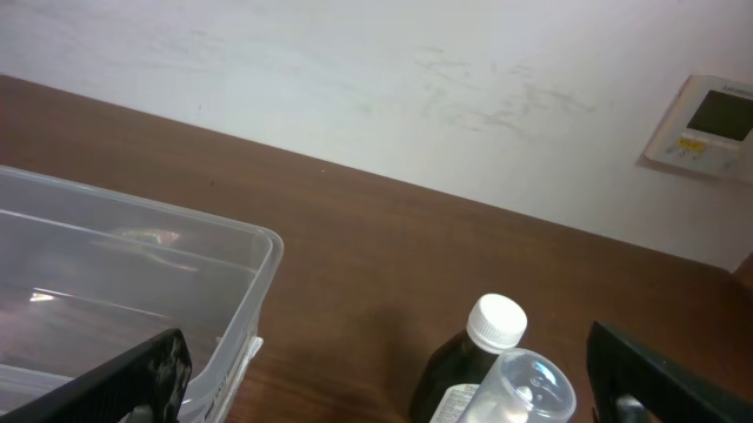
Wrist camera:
- Relative to the gripper, is the round cap at (498, 321) on the left?
[A] Yes
[B] No
- B
- Range to the round cap at (498, 321)?
[A] 21.3 centimetres
[B] 40.1 centimetres
- A
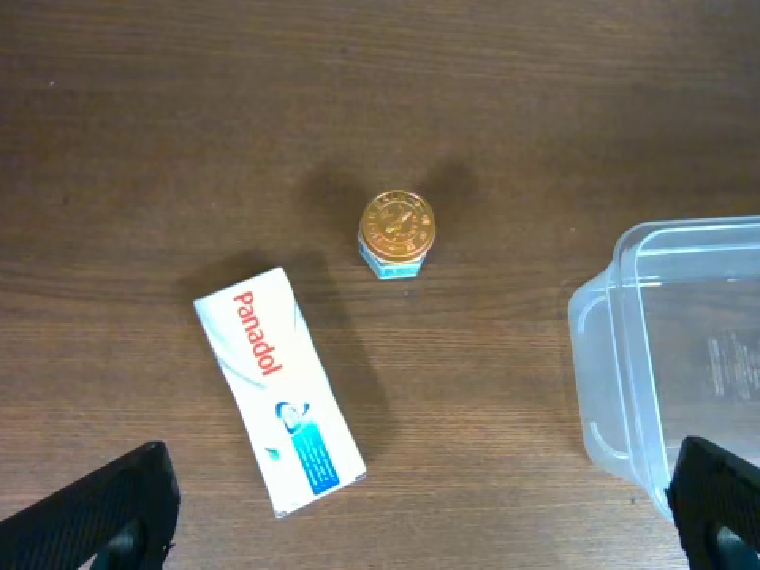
- Relative to the gripper, is the small gold-lidded jar on the left?
[A] No
[B] Yes
- B
- Range to the box at (249, 314)?
[A] 13.1 centimetres
[B] 57.5 centimetres
[C] 120.5 centimetres
[D] 27.4 centimetres
- D
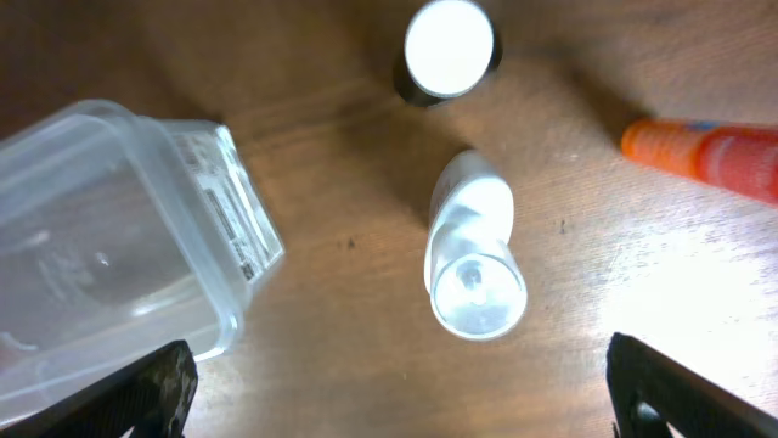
- Relative to the gripper, is the round cap at (450, 37) on the left?
[A] Yes
[B] No
- B
- Range to the round cap at (450, 37)?
[A] 3.4 centimetres
[B] 13.2 centimetres
[C] 6.7 centimetres
- B
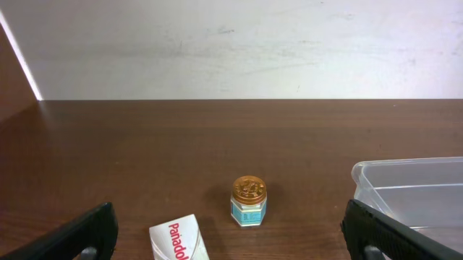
- Relative to the gripper, is the round cap on the left?
[A] Yes
[B] No
- B
- Range to the round cap?
[A] 17.7 centimetres
[B] 26.8 centimetres
- B
